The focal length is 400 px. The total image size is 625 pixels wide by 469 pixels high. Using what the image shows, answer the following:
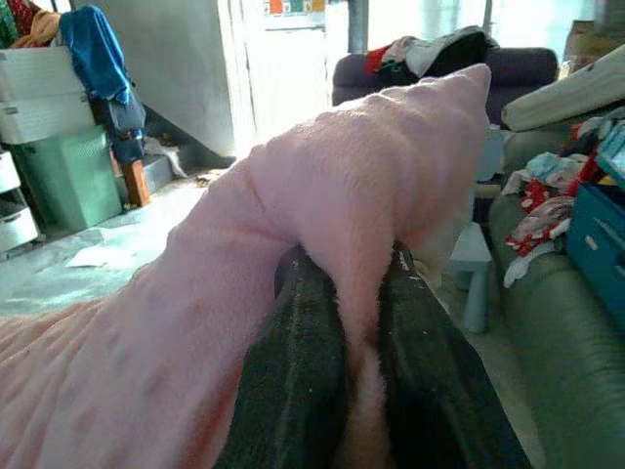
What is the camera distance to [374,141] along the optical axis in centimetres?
9.3

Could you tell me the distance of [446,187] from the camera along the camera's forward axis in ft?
0.418

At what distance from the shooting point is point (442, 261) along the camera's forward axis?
14.2 cm

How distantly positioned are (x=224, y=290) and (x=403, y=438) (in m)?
0.056

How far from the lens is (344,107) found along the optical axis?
0.436ft

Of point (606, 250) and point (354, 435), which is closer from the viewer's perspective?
point (354, 435)

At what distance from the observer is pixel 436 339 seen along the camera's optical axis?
6.1cm

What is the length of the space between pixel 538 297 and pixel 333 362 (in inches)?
41.27

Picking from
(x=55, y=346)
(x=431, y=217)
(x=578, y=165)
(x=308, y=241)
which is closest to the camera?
(x=308, y=241)

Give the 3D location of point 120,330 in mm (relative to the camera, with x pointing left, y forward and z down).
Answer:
(57, 118, 31)

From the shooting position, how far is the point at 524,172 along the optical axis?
1.263 metres

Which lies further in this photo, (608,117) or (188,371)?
(608,117)

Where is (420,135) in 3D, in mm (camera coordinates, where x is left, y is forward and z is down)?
(-32, 120, -28)

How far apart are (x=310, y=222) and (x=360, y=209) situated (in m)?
0.014

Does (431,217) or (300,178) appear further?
(431,217)

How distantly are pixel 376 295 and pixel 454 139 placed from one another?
0.269 feet

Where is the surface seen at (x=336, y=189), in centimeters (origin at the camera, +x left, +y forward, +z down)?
(-0.5, 8.1, -0.8)

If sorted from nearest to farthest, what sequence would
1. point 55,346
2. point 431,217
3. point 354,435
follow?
point 354,435 < point 431,217 < point 55,346

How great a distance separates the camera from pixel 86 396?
0.108 metres

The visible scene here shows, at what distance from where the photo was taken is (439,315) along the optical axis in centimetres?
6.5

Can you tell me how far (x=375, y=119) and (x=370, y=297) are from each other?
5.9 cm

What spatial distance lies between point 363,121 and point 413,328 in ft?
0.192

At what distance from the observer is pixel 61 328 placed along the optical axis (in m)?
0.179
